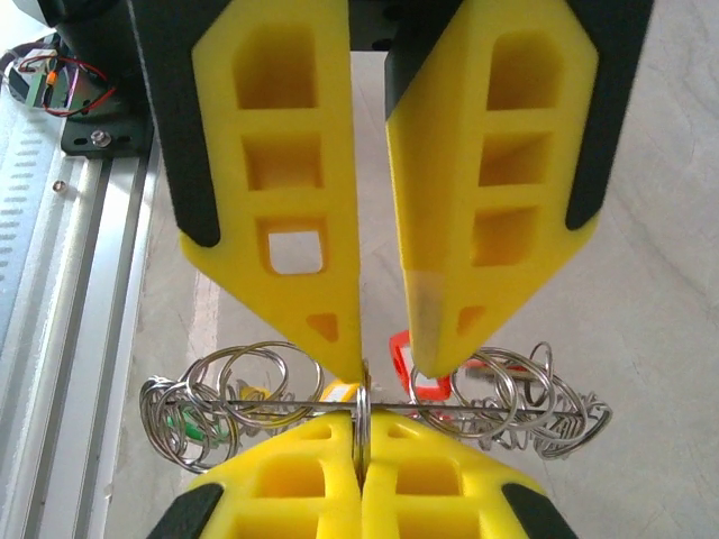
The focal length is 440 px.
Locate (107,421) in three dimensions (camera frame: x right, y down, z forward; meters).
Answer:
(-0.157, 0.096, 0.279)

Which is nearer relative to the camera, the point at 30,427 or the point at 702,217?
the point at 30,427

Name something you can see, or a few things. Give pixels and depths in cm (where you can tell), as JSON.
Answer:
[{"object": "metal rail", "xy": [67, 313], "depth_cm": 30.6}, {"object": "red tag", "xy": [407, 359]}, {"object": "keyring", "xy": [270, 401]}]

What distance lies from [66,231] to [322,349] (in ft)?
1.094

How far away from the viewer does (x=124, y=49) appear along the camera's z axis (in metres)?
0.350

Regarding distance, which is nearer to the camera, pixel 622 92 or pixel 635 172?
pixel 622 92

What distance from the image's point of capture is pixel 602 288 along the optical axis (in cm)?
30.5

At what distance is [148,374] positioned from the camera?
28.9 cm

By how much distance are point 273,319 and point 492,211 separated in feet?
0.129

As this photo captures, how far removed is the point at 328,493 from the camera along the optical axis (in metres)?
0.062

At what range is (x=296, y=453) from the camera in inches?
2.87

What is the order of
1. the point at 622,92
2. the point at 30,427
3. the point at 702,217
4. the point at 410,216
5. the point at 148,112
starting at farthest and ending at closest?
the point at 148,112 > the point at 702,217 > the point at 30,427 > the point at 410,216 > the point at 622,92

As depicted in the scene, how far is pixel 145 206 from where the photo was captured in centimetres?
33.7

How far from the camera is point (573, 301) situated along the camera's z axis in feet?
0.990

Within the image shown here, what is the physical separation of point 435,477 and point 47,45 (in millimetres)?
490

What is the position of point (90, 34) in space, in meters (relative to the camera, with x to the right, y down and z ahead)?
(-0.198, -0.178, 0.328)

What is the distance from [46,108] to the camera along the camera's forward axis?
365 millimetres

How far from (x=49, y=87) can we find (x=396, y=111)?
0.398 m
